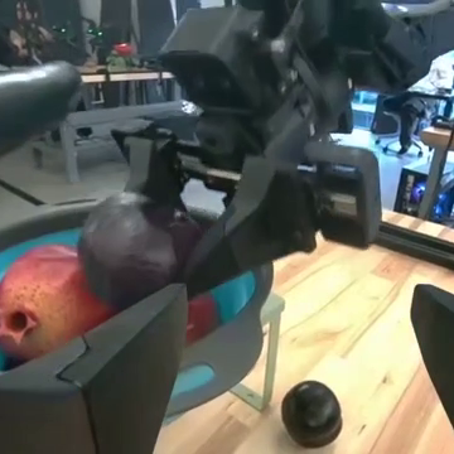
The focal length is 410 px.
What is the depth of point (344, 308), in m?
0.607
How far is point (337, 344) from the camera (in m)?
0.532
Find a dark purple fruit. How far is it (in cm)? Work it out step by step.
Position in the image: (310, 405)
Edges: (283, 417), (340, 410)
Size in pixels = sqrt((340 - 283)^2 + (417 - 410)^2) = 57 px
Physical size: about 5.4 cm
Distance = focal length * physical size / size in pixels = 410 * 5.4 / 57 = 38.8 cm
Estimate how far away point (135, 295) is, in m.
0.205
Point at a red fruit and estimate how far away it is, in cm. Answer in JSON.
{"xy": [47, 309], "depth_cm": 22.3}
